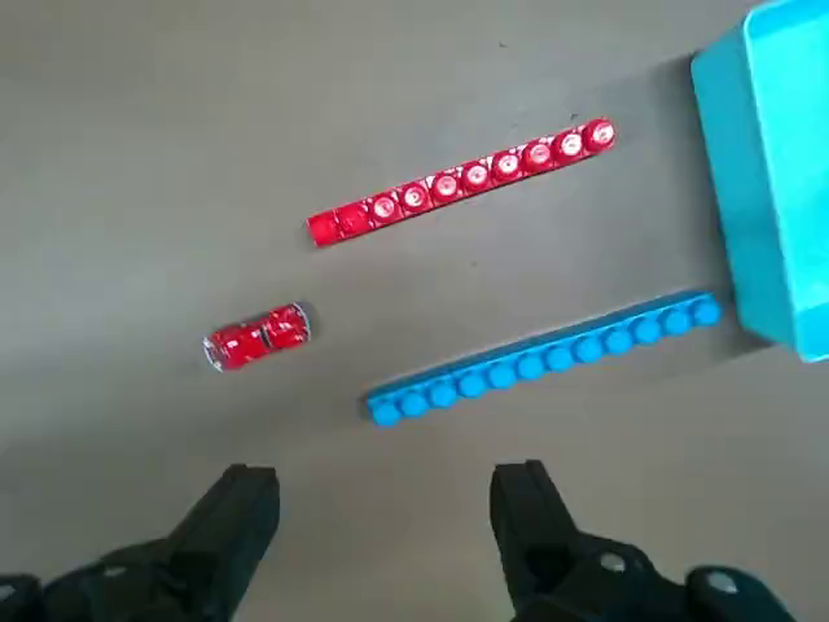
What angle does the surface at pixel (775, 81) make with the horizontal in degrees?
Approx. 0 deg.
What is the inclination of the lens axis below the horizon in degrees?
Approx. 80 deg.
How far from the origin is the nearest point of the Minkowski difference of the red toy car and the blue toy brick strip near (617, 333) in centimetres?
Approx. 8.8 cm.
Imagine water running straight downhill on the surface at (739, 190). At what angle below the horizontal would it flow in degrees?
Approx. 85 deg.
